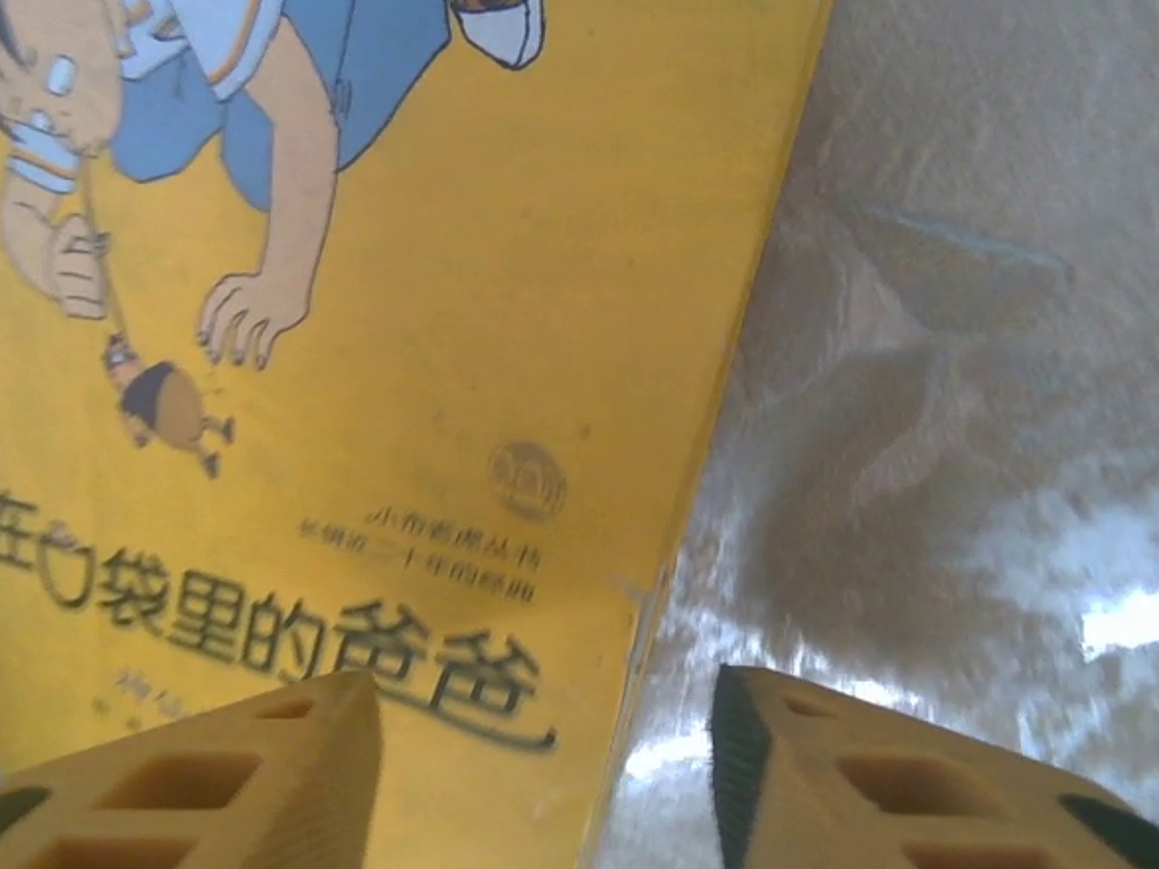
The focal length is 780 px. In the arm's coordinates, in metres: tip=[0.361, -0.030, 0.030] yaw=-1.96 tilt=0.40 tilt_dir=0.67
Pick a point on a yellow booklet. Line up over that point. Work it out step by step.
Yellow booklet: pixel (336, 265)
Where the gripper would land: (554, 697)
Gap right in the picture ~ -0.027 m
Gap up in the picture ~ 0.052 m
Picture right, in the arm's axes = (cos(yaw), sin(yaw)) = (cos(-1.96), sin(-1.96)) = (-0.379, -0.925)
Picture up, in the arm's axes = (-sin(yaw), cos(yaw)) = (0.925, -0.379)
Move = gap right * picture right + gap up * picture up = -0.027 * (-0.379, -0.925) + 0.052 * (0.925, -0.379) = (0.058, 0.005) m
New position = tip + move = (0.361, -0.030) + (0.058, 0.005) = (0.419, -0.025) m
Distance to move = sqrt(0.058**2 + 0.005**2) = 0.058 m
Lined up already (within 0.02 m)? 0.058 >= 0.02, so no
